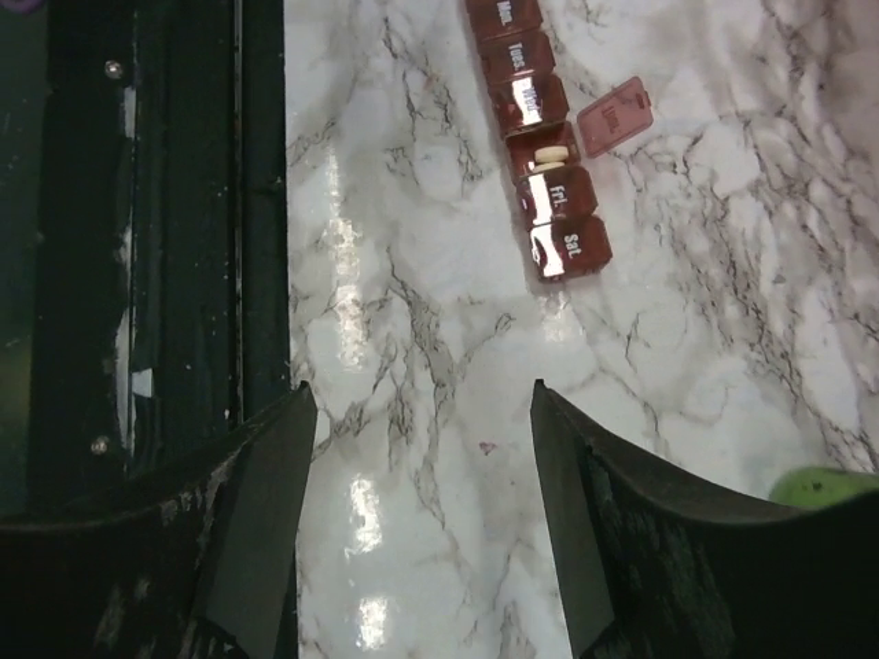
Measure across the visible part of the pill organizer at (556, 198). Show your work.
Physical span ≈ 7.8 cm
Opposite edges: (502, 144), (648, 103)
Span in pixels = √((648 − 502)² + (144 − 103)²) = 152 px
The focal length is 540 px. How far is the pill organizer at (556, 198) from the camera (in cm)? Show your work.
Depth = focal length × physical span ÷ span in pixels = 540 × 7.8 ÷ 152 = 27.7 cm
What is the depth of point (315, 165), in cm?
32.7
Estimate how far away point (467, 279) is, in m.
0.307
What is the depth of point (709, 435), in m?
0.282
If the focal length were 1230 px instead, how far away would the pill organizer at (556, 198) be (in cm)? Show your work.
Depth = focal length × physical span ÷ span in pixels = 1230 × 7.8 ÷ 152 = 63.1 cm
